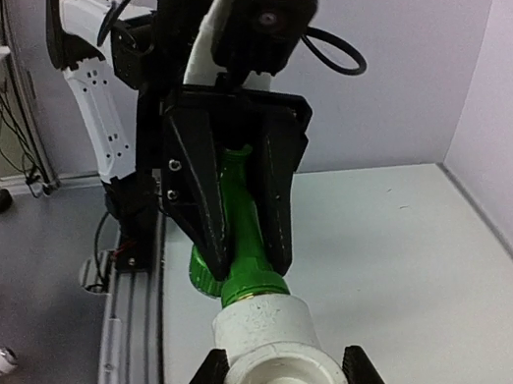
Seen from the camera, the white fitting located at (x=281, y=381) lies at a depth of 8.2 cm.
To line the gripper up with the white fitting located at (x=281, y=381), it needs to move 0.4 cm left.
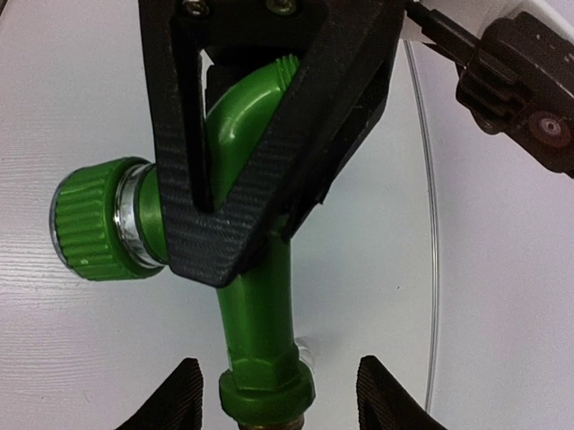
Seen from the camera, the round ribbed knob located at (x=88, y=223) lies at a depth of 6.8 cm.
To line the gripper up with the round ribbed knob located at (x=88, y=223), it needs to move 5.1 cm left.
